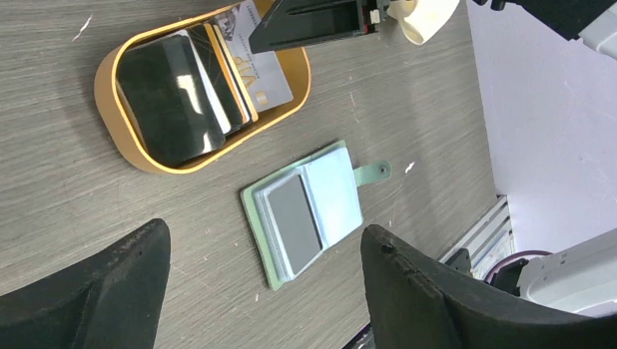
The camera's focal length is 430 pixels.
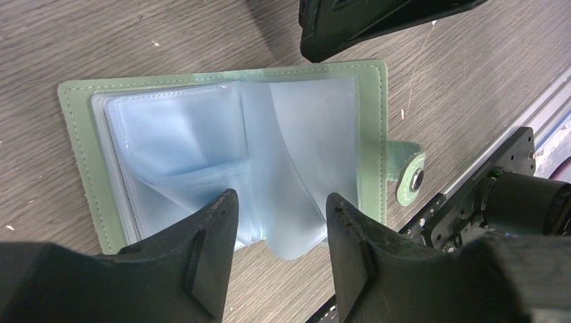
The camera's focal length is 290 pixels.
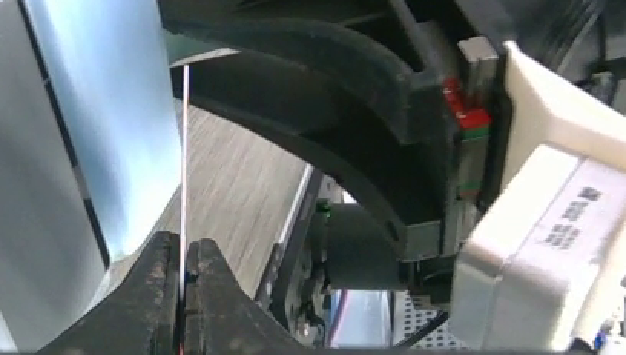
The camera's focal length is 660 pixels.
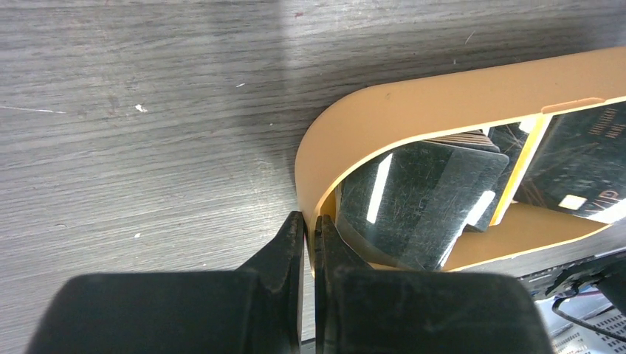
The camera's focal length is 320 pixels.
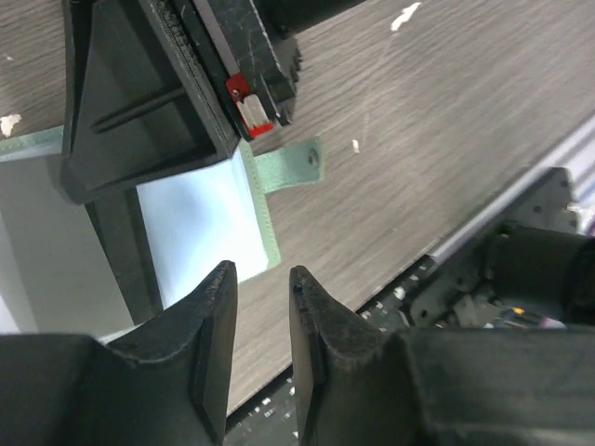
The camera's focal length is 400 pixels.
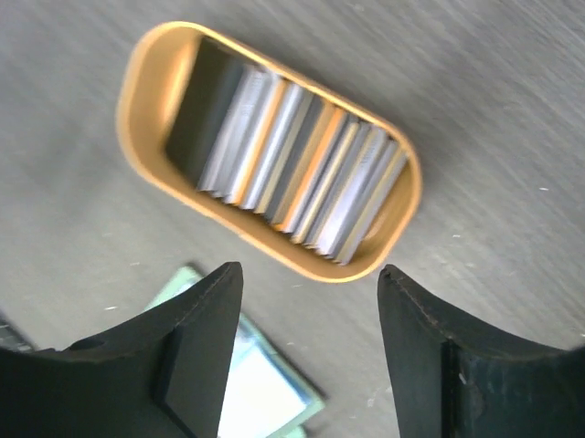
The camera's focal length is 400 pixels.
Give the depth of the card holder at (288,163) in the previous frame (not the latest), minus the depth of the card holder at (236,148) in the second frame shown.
0.071 meters.
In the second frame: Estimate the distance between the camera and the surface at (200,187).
0.141 meters.
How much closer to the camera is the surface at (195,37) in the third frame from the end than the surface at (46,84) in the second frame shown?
0.020 meters.
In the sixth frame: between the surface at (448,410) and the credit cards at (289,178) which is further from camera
The credit cards at (289,178).
